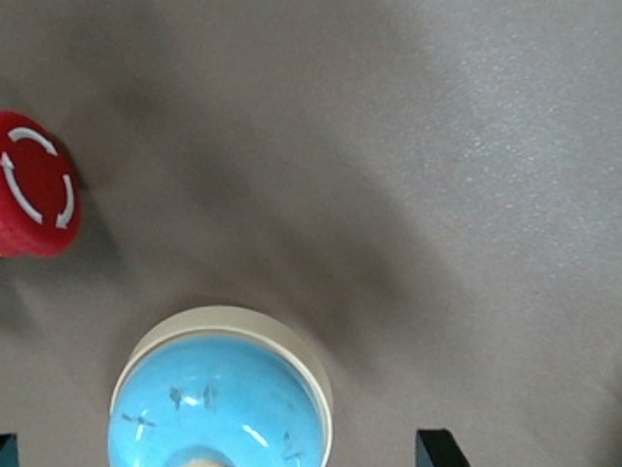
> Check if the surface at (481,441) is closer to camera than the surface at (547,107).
no
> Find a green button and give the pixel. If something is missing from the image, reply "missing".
missing
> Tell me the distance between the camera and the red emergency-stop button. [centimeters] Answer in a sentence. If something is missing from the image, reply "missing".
The camera is separated from the red emergency-stop button by 15.4 centimetres.
